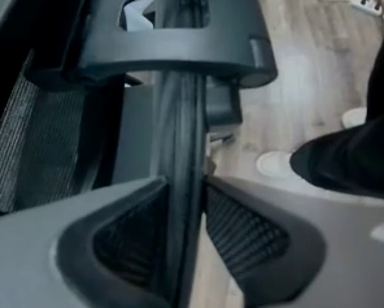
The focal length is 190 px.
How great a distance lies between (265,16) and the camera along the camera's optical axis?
1.063 m

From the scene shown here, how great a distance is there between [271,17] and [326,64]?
0.480m

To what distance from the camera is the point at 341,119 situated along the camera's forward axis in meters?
0.912

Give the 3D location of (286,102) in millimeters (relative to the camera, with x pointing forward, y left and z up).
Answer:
(1033, -534, 264)

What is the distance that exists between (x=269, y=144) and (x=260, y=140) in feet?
0.177

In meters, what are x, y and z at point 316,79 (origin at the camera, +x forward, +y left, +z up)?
(0.961, -0.717, 0.366)

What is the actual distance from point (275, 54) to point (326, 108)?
0.437m

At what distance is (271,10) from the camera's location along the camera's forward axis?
3.424 feet

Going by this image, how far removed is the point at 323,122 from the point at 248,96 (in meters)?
0.443

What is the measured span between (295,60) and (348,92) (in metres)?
0.354

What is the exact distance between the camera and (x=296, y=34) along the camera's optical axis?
991 millimetres

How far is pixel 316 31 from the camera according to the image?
3.084 feet

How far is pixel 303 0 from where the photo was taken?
0.955m

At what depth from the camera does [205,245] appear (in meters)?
1.197

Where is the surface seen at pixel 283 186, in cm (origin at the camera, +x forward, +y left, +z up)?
(104.7, -47.8, -18.9)

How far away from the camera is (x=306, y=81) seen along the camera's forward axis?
3.229ft

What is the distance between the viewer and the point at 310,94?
980 mm
